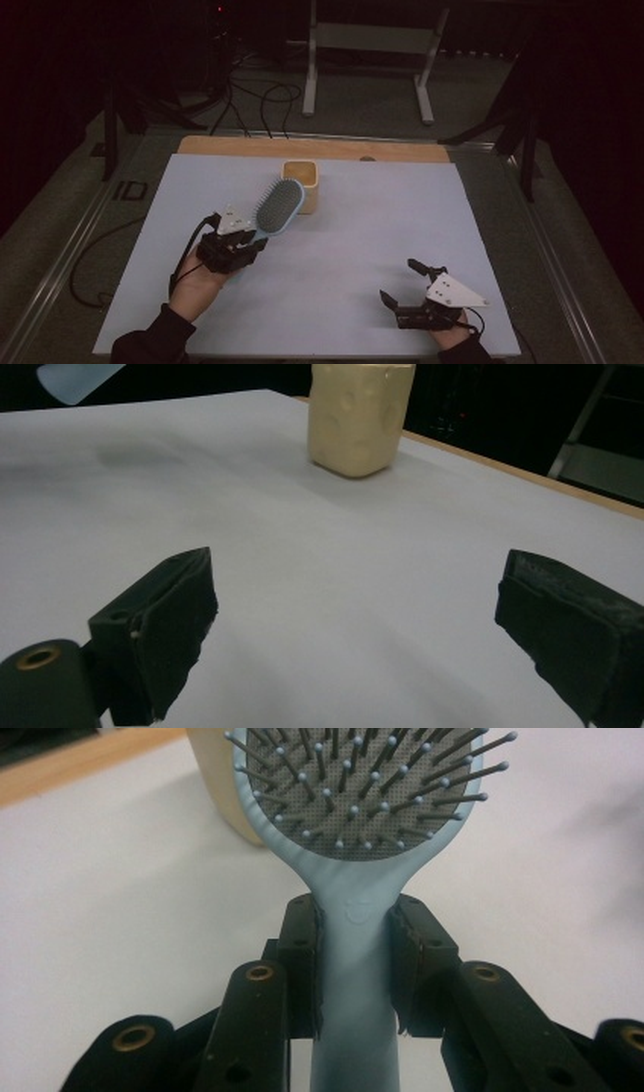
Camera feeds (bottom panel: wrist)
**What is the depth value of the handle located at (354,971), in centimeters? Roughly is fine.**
approx. 9 centimeters

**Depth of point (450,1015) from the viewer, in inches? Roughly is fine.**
approx. 3 inches

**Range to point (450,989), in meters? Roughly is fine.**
approx. 0.07 meters

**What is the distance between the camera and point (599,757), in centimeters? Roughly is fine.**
approx. 33 centimeters

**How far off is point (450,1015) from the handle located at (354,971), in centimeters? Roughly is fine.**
approx. 3 centimeters

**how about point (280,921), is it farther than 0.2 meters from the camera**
yes

